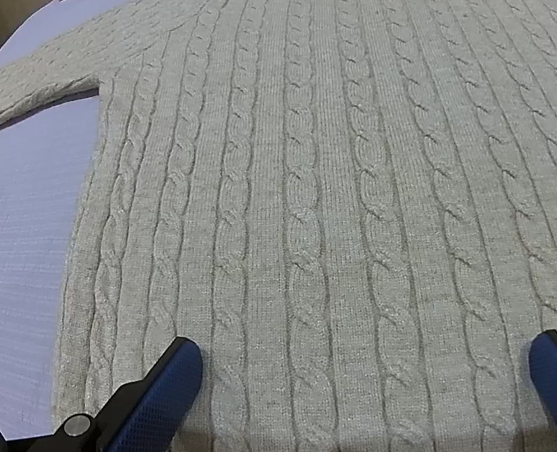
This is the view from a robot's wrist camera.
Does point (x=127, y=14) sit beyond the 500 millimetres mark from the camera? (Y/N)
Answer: N
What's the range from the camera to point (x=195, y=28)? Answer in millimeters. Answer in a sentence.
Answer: It's roughly 227 millimetres from the lens.
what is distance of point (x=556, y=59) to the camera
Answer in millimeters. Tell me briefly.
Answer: Depth: 160 millimetres.
